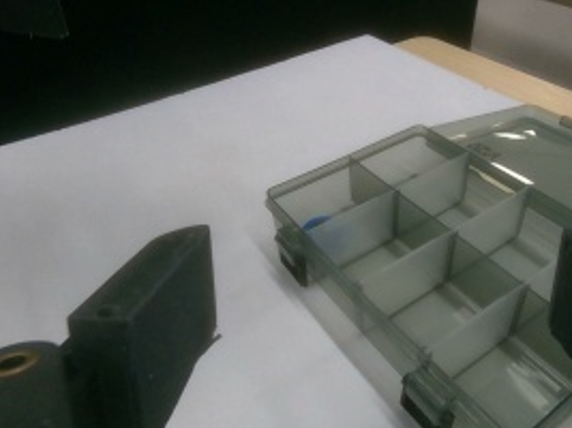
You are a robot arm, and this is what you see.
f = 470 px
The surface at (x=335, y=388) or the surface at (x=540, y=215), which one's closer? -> In the depth comparison of the surface at (x=540, y=215) and the surface at (x=335, y=388), the closer one is the surface at (x=335, y=388).
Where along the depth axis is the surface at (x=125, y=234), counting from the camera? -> In camera coordinates, the surface at (x=125, y=234) has a depth of 34.8 centimetres.
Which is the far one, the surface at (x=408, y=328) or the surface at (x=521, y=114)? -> Of the two, the surface at (x=408, y=328) and the surface at (x=521, y=114), the farther is the surface at (x=521, y=114).
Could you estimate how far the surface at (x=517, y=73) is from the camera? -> The depth of the surface at (x=517, y=73) is 51.4 centimetres.
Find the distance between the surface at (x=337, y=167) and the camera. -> Measured from the camera, the surface at (x=337, y=167) is 31.3 centimetres away.
